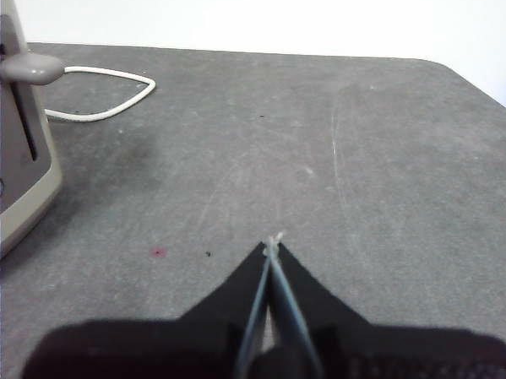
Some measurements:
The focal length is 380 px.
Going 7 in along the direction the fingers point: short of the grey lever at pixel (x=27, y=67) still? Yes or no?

No

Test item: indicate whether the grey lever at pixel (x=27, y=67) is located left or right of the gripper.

Left

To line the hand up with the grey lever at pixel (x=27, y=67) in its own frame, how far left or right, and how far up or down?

Left 5.6 in and up 2.0 in

